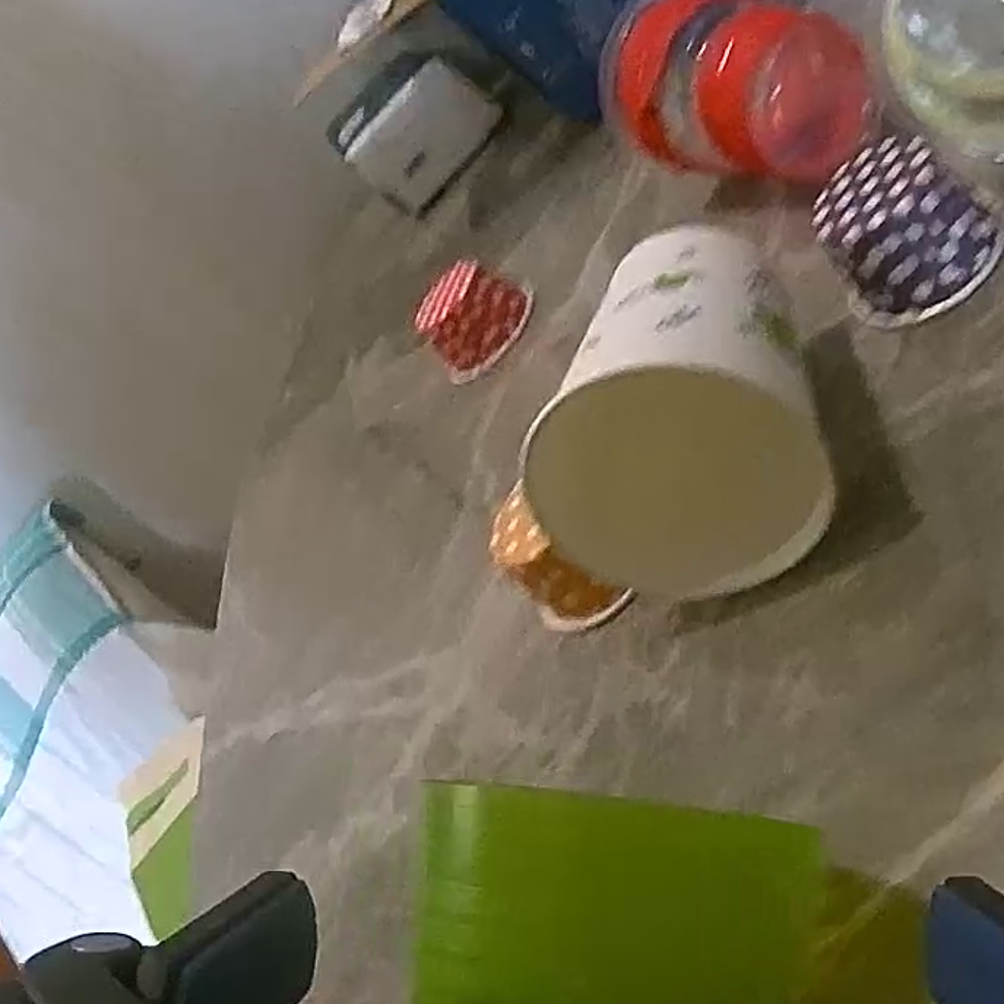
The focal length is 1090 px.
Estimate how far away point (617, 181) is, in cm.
44.9
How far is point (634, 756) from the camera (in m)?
0.269
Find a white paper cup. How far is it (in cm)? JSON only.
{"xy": [677, 469], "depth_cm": 24.2}
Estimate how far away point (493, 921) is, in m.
0.161
